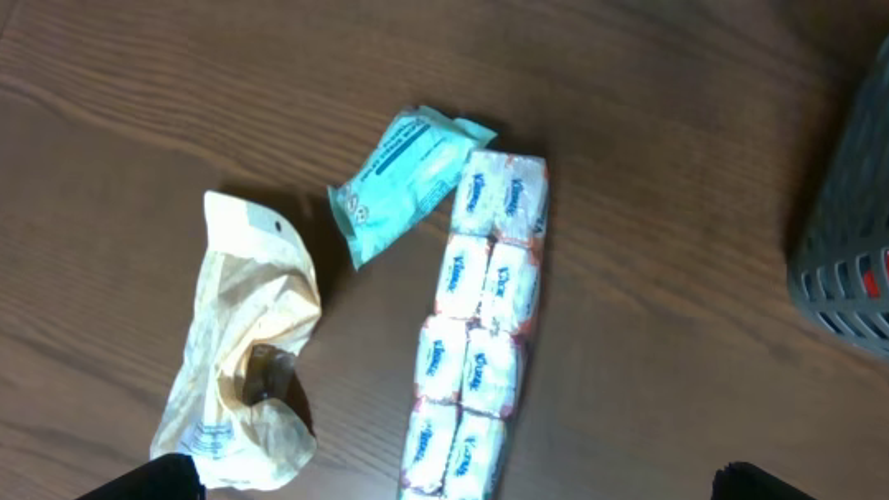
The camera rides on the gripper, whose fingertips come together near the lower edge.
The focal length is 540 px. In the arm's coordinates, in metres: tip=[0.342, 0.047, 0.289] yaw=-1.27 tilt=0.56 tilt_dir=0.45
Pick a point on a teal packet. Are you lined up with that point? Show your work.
Teal packet: at (409, 174)
Spot straight below the gripper: (486, 389)
Error right in the image ≈ -0.054 m
Error up in the image ≈ 0.143 m
Image right, in the arm's axes = (cos(yaw), sin(yaw)) = (cos(-1.27), sin(-1.27)) = (0.296, -0.955)
Image up, in the arm's axes = (-sin(yaw), cos(yaw)) = (0.955, 0.296)
Move = error right · image right + error up · image up = -0.054 · (0.296, -0.955) + 0.143 · (0.955, 0.296) = (0.121, 0.094) m
Goal = tip + move = (0.342, 0.047) + (0.121, 0.094) = (0.463, 0.141) m
Distance to move = √(0.121² + 0.094²) = 0.153 m
Lined up (within 0.02 m)? 0.153 ≥ 0.02, so no
